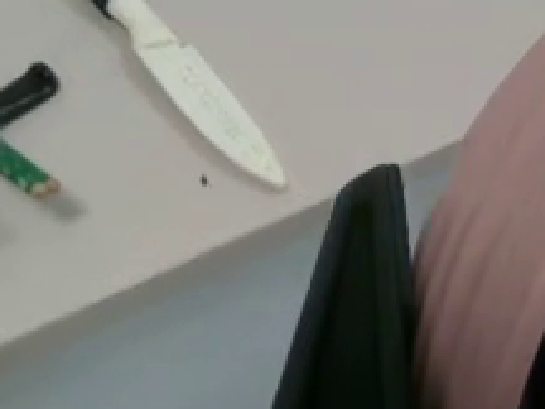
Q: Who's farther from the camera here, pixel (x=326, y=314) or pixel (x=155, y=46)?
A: Pixel (x=155, y=46)
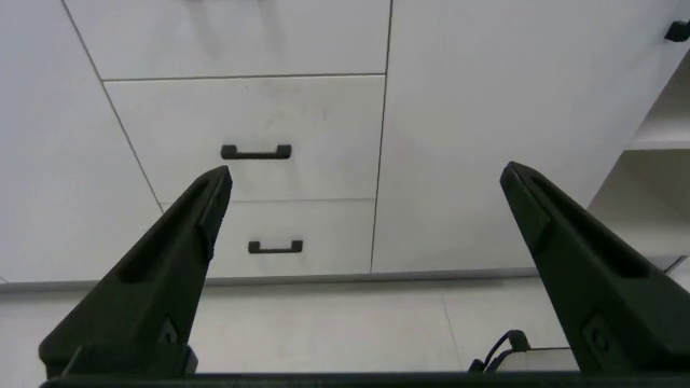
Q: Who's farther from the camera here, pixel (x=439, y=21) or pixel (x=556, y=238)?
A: Pixel (x=439, y=21)
